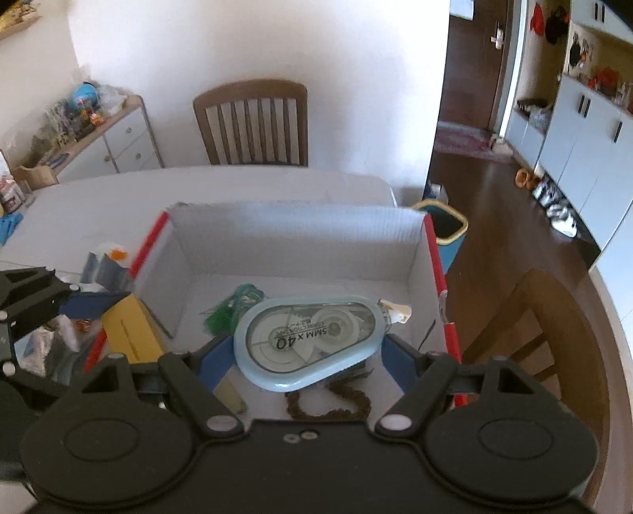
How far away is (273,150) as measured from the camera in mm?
1159

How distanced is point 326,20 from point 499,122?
228.0 centimetres

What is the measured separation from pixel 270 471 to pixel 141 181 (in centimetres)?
67.2

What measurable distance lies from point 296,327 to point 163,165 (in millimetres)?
1513

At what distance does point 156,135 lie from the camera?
46.74 inches

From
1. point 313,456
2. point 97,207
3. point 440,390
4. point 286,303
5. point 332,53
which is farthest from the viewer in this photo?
point 332,53

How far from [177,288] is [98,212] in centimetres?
37.4

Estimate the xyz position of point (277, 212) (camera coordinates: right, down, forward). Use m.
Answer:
(-0.033, -0.058, 0.291)

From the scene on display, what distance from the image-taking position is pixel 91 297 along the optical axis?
0.15 metres

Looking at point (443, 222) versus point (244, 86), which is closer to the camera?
point (244, 86)

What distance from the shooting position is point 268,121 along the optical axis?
1.07 m

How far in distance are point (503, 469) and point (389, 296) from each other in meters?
0.31

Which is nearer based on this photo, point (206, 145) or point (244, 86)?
point (244, 86)

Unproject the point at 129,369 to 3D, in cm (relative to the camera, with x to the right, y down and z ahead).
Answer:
(-5.4, 3.0, 7.3)

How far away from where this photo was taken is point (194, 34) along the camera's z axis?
2.668 ft

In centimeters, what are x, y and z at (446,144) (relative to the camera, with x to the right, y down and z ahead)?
(113.6, -105.6, 212.1)

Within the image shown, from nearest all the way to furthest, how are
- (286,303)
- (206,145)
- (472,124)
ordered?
(286,303), (206,145), (472,124)

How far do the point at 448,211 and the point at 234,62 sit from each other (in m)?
1.07

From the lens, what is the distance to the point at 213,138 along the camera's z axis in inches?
43.00

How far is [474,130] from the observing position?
2.34 meters

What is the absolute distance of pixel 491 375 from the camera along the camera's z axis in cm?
7.2

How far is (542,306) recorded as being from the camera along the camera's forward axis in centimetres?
32.9

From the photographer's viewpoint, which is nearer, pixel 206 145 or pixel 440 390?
pixel 440 390
